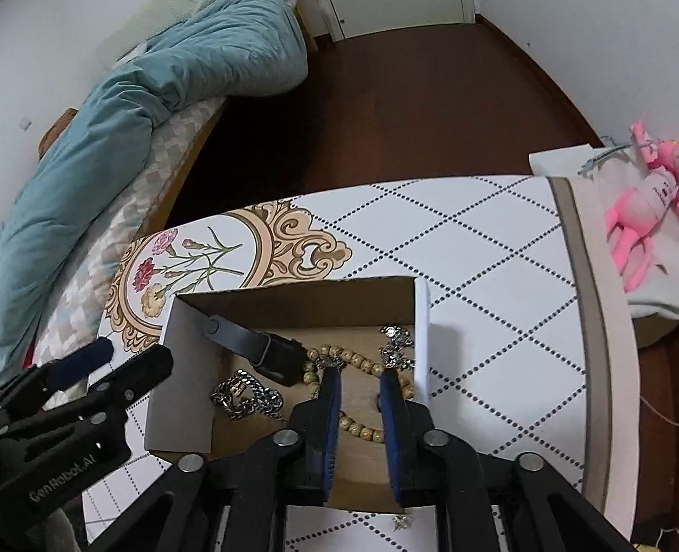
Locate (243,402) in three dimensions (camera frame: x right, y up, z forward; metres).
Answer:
(-0.077, -0.099, 0.227)

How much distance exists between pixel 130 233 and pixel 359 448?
0.495m

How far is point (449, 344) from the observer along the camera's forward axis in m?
0.204

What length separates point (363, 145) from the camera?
0.992 m

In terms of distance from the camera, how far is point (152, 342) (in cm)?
29.5

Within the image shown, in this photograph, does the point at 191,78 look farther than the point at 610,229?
Yes

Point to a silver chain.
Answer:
(246,400)

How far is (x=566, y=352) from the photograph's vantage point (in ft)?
0.565

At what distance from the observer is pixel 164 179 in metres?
0.528

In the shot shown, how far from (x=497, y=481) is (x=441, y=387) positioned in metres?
0.143

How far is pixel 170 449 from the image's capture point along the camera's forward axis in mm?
177

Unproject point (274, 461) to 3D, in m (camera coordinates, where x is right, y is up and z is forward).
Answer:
(-0.016, -0.043, 0.063)

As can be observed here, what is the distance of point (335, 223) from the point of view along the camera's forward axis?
28.4cm

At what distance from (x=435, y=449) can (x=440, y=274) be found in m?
0.179

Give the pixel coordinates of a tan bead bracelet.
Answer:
(357, 359)

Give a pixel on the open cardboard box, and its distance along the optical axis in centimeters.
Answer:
[291, 308], 20.9 centimeters

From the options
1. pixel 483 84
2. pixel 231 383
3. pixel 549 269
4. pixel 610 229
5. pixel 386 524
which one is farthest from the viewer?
pixel 483 84

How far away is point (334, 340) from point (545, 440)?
0.555 feet

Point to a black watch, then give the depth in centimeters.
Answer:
[261,349], 19.5 centimeters

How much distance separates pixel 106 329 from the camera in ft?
1.097

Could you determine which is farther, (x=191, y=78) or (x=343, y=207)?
(x=191, y=78)
